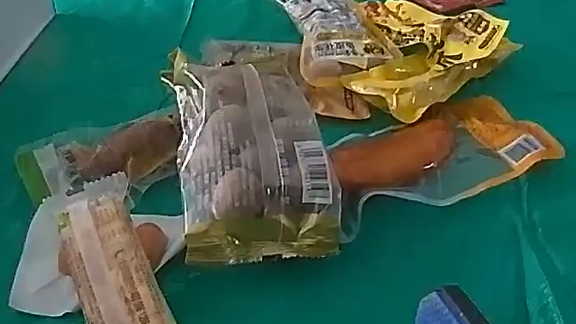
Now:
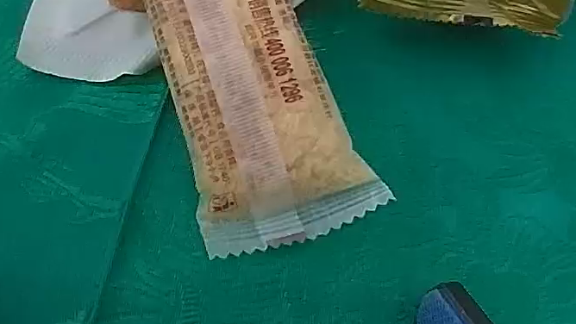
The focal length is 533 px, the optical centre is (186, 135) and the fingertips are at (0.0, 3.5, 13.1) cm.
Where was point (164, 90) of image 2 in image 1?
[85, 321]
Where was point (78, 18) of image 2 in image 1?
[42, 280]
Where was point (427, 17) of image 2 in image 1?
[239, 261]
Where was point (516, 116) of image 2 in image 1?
[309, 310]
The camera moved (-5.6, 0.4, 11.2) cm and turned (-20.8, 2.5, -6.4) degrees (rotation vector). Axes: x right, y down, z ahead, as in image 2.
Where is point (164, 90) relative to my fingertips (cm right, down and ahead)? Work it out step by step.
In image 1: (85, 321)
Lens distortion: too large to triangulate
Depth by eye ~ 14.1 cm
Right of the camera = (x - centre x) * depth / focal length = (164 - 186) * 14.1 / 533 = -0.6 cm
Down from the camera = (y - centre y) * depth / focal length = (90 - 135) * 14.1 / 533 = -1.2 cm
From the fingertips = (right, down, depth) - fingertips = (-0.6, -1.2, 14.1) - (0.0, 3.5, 13.1) = (-0.6, -4.7, 1.0) cm
Would closing now pinch that exact spot? no
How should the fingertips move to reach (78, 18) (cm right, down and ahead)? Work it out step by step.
In image 1: (42, 280)
Lens distortion: too large to triangulate
Depth by eye ~ 14.9 cm
Right of the camera ~ -3.1 cm
Down from the camera ~ -3.4 cm
From the fingertips = (right, down, depth) - fingertips = (-3.1, -3.4, 14.9) - (0.0, 3.5, 13.1) = (-3.1, -6.9, 1.8) cm
Would closing now pinch that exact spot? no
